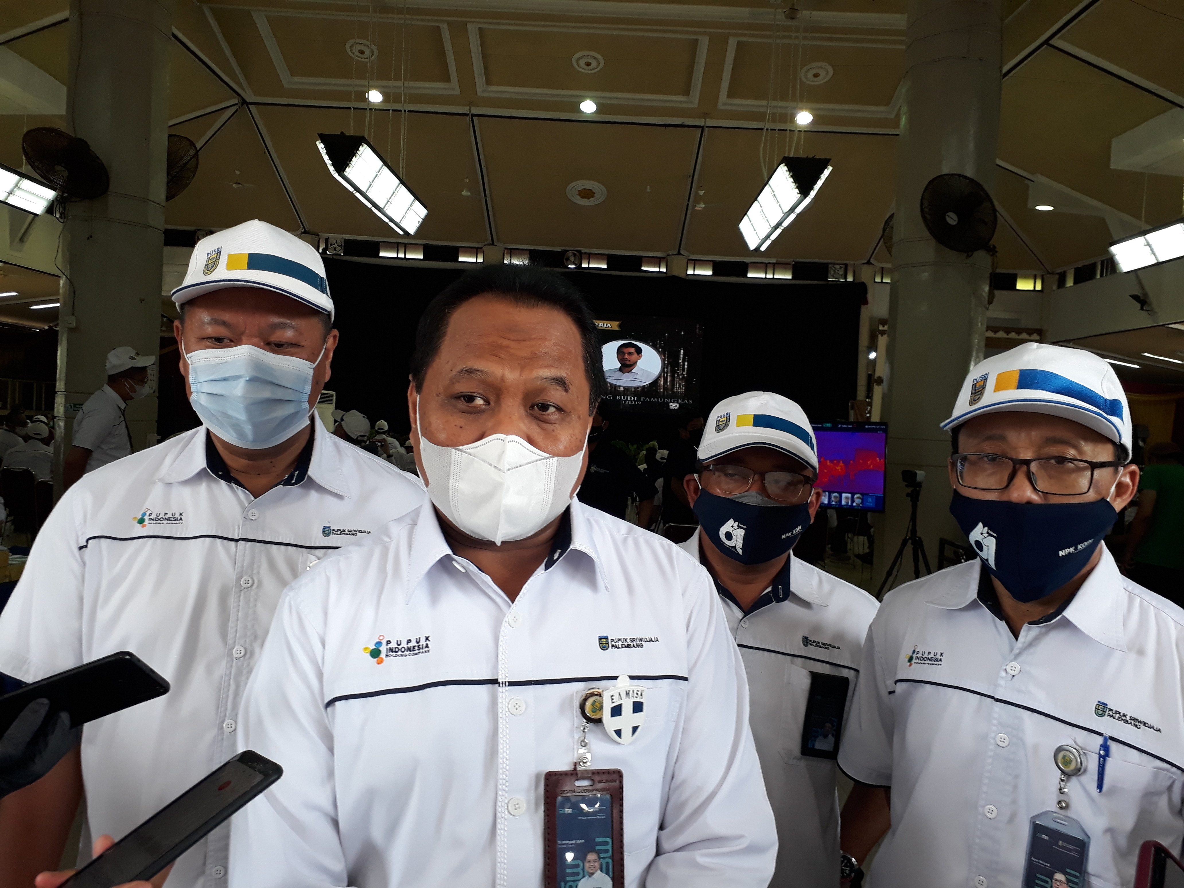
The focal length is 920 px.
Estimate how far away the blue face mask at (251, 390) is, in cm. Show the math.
Endpoints: (185, 360), (318, 360)
Real size ≈ 14.6 cm
Apparent size = 318 - 185 = 133 px
Depth = focal length · real size / apparent size = 920 · 14.6 / 133 = 101.0 cm
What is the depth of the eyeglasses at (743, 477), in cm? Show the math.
Endpoints: (703, 469), (812, 482)
Real size ≈ 15.7 cm
Apparent size = √((812 - 703)² + (482 - 469)²) = 110 px
Depth = focal length · real size / apparent size = 920 · 15.7 / 110 = 131.3 cm
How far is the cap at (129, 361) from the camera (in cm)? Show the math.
Endpoints: (105, 367), (155, 356)
Real size ≈ 28.3 cm
Apparent size = √((155 - 105)² + (367 - 356)²) = 51 px
Depth = focal length · real size / apparent size = 920 · 28.3 / 51 = 510.5 cm
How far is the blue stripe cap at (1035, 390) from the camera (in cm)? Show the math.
Endpoints: (940, 424), (1131, 454)
Real size ≈ 20.9 cm
Apparent size = √((1131 - 940)² + (454 - 424)²) = 193 px
Depth = focal length · real size / apparent size = 920 · 20.9 / 193 = 99.6 cm
